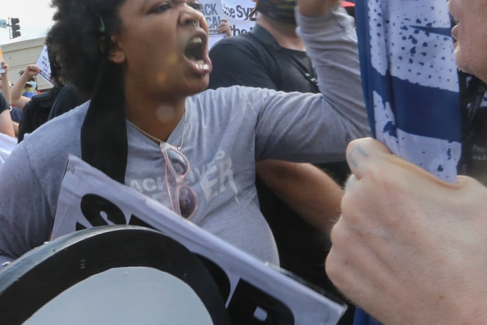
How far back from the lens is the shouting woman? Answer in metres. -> 1.52m
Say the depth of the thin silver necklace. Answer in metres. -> 1.47m
